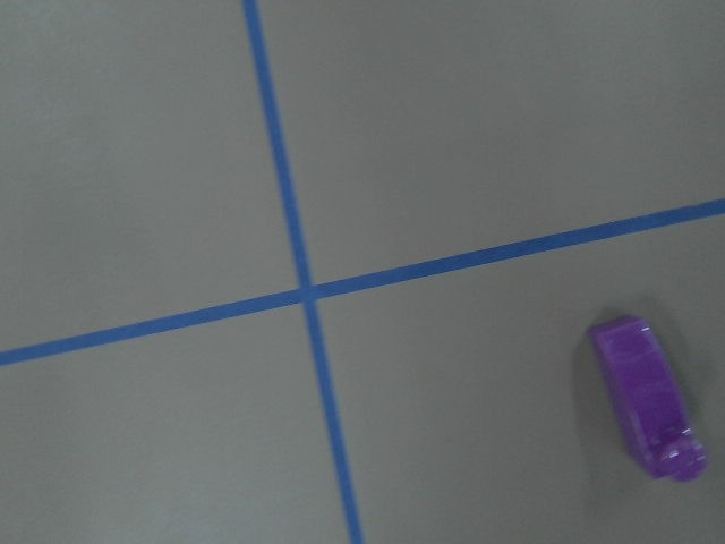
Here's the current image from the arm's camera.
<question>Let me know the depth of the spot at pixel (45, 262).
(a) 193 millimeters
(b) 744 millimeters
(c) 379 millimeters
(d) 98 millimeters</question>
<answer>c</answer>
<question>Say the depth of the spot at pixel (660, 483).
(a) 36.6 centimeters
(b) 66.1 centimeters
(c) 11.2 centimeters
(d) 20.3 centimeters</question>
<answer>a</answer>
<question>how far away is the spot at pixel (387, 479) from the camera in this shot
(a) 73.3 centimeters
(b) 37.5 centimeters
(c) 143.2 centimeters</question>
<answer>b</answer>
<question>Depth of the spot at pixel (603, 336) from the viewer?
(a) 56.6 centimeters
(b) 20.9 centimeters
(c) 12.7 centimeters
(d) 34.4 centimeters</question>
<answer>d</answer>
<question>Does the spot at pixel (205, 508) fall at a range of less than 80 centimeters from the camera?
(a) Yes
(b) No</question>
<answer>a</answer>
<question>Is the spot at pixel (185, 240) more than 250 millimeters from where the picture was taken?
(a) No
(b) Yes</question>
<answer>b</answer>
